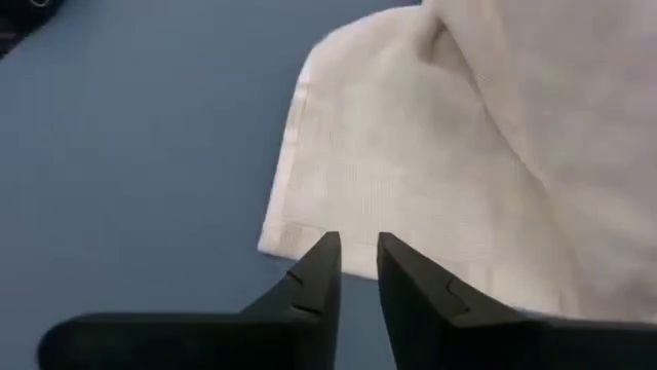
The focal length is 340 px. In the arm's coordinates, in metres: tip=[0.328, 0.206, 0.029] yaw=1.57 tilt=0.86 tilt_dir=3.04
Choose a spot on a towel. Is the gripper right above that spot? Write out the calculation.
Towel: at (307, 222)
Going straight down, the gripper lands at: (344, 272)
Error right in the picture ≈ -0.017 m
Error up in the picture ≈ 0.022 m
Picture right, in the arm's axes = (cos(yaw), sin(yaw)) = (cos(1.57), sin(1.57)) = (0.001, 1.000)
Picture up, in the arm's axes = (-sin(yaw), cos(yaw)) = (-1.000, 0.001)
Move = error right * picture right + error up * picture up = -0.017 * (0.001, 1.000) + 0.022 * (-1.000, 0.001) = (-0.022, -0.017) m
Goal = tip + move = (0.328, 0.206) + (-0.022, -0.017) = (0.306, 0.189) m
Length of the move = sqrt((-0.022)^2 + (-0.017)^2) = 0.028 m
Lined up (within 0.02 m)? 0.028 >= 0.02, so no
